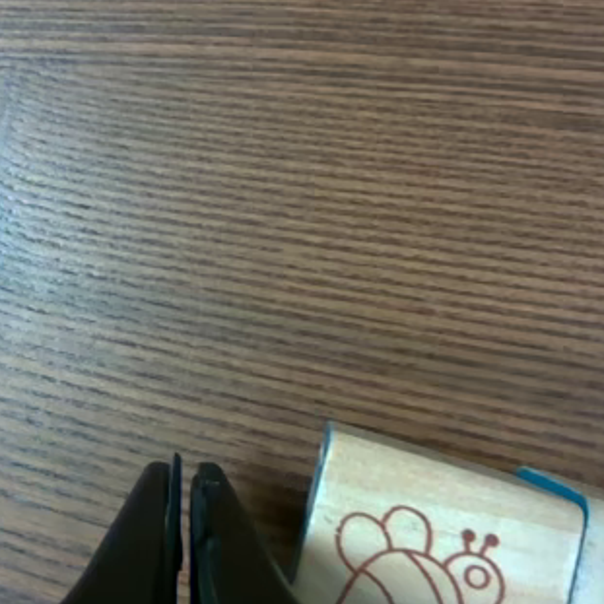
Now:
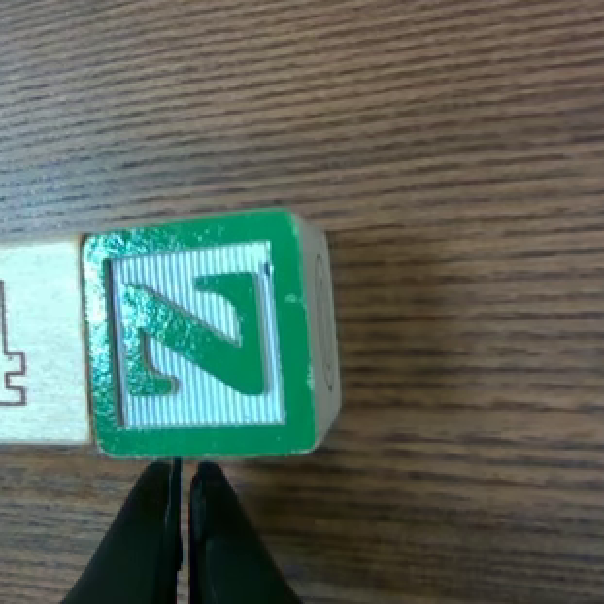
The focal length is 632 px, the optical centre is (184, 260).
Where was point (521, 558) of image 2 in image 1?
out of view
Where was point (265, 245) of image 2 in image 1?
out of view
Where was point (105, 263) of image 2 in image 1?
out of view
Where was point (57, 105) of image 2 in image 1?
out of view
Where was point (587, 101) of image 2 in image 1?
out of view
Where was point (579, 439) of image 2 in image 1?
out of view
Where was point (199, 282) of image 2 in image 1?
out of view
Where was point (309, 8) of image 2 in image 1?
out of view
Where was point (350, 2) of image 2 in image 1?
out of view
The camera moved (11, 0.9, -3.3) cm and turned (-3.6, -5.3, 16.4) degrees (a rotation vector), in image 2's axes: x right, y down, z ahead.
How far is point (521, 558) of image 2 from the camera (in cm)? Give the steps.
Same point in image 1: out of view, so can't triangulate
Estimated depth ≈ 9.3 cm
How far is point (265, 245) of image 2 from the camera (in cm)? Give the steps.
Same point in image 1: out of view, so can't triangulate
Estimated depth ≈ 7.9 cm
